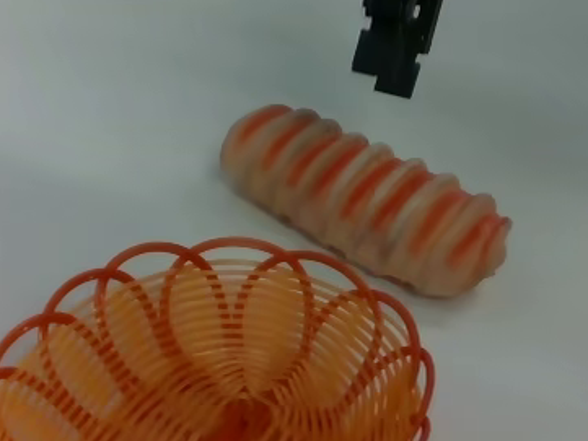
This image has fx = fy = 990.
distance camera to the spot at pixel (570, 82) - 66.5 centimetres
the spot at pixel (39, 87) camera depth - 55.9 centimetres
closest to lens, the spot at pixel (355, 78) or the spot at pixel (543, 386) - The spot at pixel (543, 386)
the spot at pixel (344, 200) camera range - 45.1 centimetres
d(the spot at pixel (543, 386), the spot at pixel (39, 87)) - 31.7 centimetres
